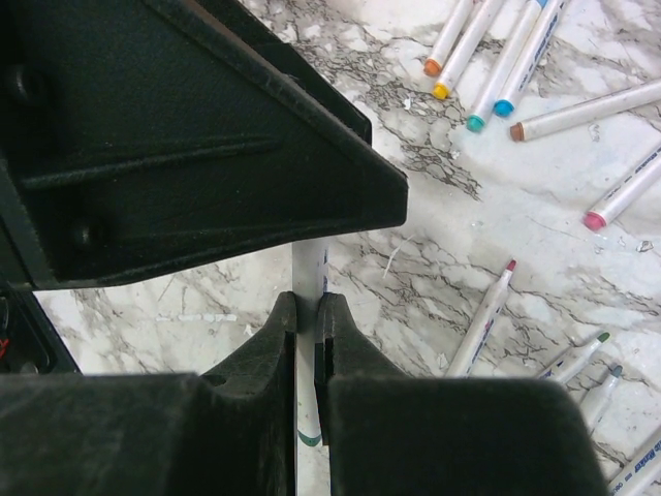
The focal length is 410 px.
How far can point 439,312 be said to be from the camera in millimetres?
288

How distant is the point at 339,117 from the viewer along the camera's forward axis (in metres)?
0.145

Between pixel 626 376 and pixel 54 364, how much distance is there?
50.9cm

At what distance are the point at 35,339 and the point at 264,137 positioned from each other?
0.476m

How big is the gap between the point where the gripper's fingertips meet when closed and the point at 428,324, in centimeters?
16.4

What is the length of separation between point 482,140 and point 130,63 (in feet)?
0.847

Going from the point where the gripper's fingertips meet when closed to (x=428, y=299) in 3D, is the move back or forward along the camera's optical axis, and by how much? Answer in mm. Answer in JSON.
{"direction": "forward", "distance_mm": 143}

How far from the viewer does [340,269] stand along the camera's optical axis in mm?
318

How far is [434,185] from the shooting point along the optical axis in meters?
0.297

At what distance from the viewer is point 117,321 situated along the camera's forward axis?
399mm

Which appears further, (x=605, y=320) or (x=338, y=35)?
(x=338, y=35)

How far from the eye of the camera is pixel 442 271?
0.951 ft

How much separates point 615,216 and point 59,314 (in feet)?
1.668

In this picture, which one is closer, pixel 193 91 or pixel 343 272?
pixel 193 91

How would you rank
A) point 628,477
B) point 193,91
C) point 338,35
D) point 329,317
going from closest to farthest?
point 193,91
point 329,317
point 628,477
point 338,35

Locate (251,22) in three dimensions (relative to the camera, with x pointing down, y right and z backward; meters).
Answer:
(-0.073, -0.026, -0.129)

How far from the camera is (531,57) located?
0.884 ft

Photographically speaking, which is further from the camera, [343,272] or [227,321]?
[227,321]

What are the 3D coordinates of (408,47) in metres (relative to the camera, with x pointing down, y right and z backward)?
(-0.157, 0.059, -0.314)

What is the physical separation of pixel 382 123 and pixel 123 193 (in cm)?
25.6

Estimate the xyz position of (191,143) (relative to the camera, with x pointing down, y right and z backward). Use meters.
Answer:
(-0.023, -0.030, -0.087)

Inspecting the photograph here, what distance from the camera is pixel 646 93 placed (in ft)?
0.805

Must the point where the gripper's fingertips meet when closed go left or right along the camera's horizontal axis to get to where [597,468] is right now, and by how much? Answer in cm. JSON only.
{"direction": "right", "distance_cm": 2.7}

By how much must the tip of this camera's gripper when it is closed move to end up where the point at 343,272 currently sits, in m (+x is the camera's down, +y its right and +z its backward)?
(-0.001, 0.015, -0.168)

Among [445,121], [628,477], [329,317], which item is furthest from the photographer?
[445,121]

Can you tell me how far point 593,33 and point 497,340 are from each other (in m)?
0.214

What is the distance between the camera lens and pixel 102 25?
75 millimetres
